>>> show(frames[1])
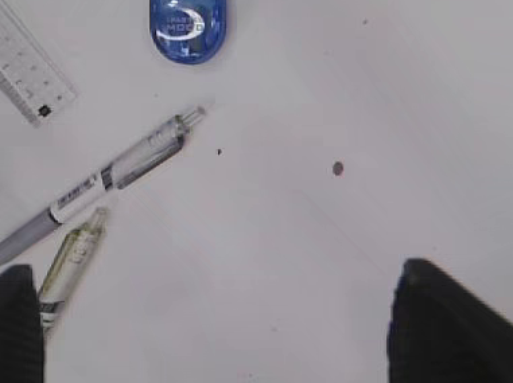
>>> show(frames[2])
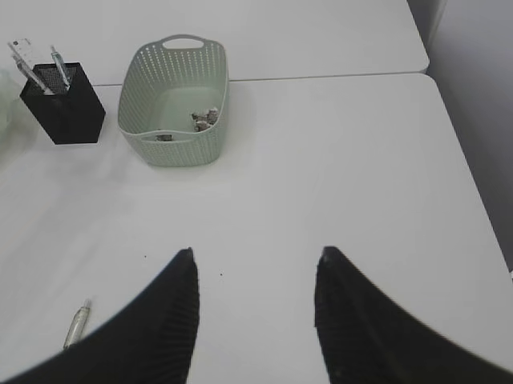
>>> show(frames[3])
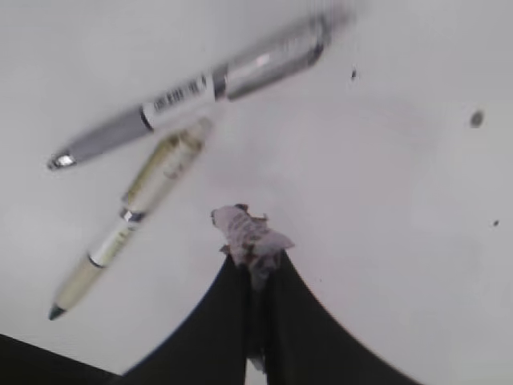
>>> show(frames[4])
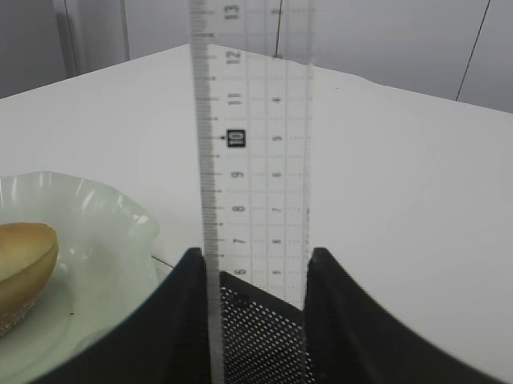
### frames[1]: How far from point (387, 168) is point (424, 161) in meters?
0.018 metres

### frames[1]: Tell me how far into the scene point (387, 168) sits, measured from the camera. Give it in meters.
0.329 metres

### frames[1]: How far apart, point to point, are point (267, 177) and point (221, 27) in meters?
0.079 metres

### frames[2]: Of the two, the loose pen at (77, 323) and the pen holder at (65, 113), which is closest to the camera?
the loose pen

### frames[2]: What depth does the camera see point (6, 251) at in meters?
0.552 metres

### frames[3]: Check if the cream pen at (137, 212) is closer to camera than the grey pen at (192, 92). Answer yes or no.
no

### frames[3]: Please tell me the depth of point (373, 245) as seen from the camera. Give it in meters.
0.212 metres

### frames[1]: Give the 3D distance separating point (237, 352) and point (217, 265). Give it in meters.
0.047 metres

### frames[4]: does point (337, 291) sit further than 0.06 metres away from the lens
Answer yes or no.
yes

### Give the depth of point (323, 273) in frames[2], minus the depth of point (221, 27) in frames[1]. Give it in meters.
-0.208 metres

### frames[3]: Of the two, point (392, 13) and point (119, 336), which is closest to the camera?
point (392, 13)

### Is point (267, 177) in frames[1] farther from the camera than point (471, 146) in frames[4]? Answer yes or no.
no

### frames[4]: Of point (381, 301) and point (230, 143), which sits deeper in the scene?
point (381, 301)

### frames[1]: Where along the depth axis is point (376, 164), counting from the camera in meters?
0.330 metres

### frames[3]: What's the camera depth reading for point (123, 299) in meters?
0.231 metres

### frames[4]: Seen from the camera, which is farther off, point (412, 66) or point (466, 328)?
point (412, 66)

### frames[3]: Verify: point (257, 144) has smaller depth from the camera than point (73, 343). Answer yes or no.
yes

